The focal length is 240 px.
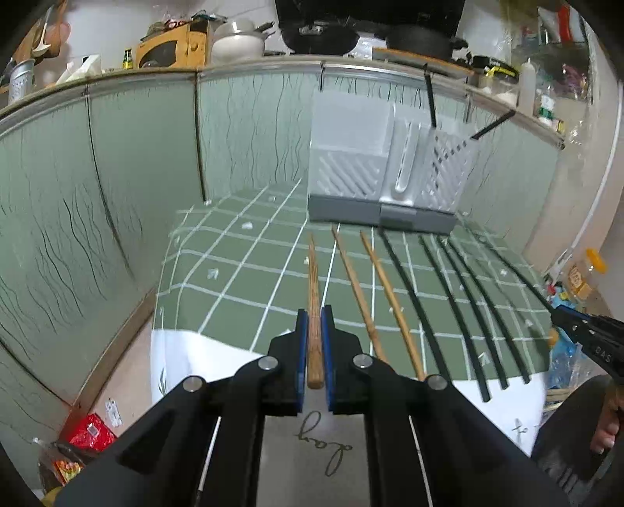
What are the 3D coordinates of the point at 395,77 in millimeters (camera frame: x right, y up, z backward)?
(241, 525, -516)

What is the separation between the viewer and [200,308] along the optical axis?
207 millimetres

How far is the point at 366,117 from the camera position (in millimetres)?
270

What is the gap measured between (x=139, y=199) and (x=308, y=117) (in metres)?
0.571

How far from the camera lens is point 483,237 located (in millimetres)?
366

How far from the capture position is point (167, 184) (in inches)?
26.38

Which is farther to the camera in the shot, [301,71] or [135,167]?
[301,71]

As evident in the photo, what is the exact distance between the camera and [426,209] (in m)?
0.331

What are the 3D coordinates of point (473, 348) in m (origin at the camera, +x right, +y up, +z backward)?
(0.160, -0.089, -0.186)

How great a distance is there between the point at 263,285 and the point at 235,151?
0.696 m

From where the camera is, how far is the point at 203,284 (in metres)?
0.231

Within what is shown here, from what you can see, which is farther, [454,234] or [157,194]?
[157,194]

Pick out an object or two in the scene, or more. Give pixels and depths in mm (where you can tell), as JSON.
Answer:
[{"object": "holder", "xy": [390, 172], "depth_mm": 304}, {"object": "red packet", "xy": [92, 433]}, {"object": "green checked tablecloth", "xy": [250, 281], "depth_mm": 243}, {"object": "wooden chopstick", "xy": [313, 289]}]

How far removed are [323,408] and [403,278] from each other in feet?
0.555

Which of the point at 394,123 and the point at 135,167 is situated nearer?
the point at 394,123

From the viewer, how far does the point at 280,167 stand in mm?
769

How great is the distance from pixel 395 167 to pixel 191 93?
2.562 feet

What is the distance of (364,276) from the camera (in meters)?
0.260
